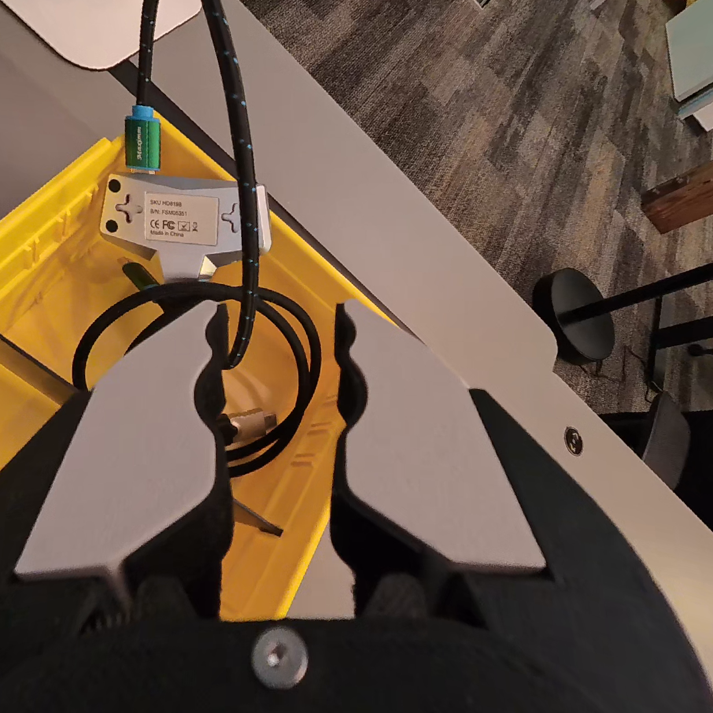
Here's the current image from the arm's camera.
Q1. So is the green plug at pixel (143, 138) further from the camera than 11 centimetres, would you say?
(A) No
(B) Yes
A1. (B) Yes

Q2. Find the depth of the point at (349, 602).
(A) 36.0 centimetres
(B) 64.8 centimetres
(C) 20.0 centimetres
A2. (A) 36.0 centimetres

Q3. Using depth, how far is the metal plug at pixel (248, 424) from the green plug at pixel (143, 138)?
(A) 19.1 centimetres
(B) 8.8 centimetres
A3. (A) 19.1 centimetres

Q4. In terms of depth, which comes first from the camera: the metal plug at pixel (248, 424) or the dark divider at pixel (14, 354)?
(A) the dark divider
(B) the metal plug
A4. (A) the dark divider

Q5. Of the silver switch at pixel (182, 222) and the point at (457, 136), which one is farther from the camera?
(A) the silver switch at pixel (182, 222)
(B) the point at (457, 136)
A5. (B) the point at (457, 136)

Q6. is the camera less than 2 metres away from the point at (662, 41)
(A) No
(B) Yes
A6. (A) No

